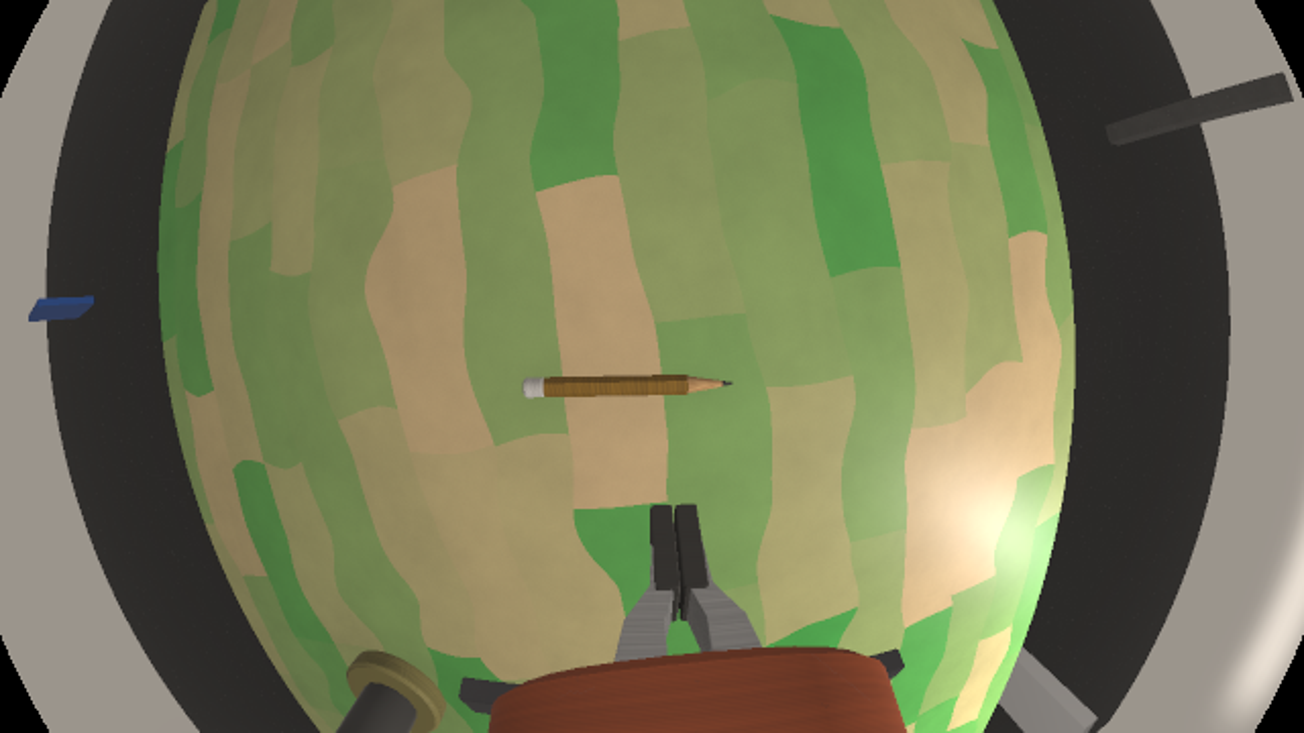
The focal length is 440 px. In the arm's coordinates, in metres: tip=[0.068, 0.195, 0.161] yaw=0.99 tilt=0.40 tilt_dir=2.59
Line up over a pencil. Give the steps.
Pencil: pixel (616, 385)
Where the gripper would land: (657, 427)
Gap right in the picture ≈ -0.021 m
Gap up in the picture ≈ 0.025 m
Picture right, in the arm's axes = (cos(yaw), sin(yaw)) = (cos(0.99), sin(0.99)) = (0.549, 0.836)
Picture up, in the arm's axes = (-sin(yaw), cos(yaw)) = (-0.836, 0.549)
Move = gap right × picture right + gap up × picture up = -0.021 × (0.549, 0.836) + 0.025 × (-0.836, 0.549) = (-0.032, -0.004) m
New position = tip + move = (0.068, 0.195) + (-0.032, -0.004) = (0.036, 0.191) m
Distance to move = √((-0.032)² + (-0.004)²) = 0.032 m
Already lined up (within 0.02 m)? 0.032 ≥ 0.02, so no
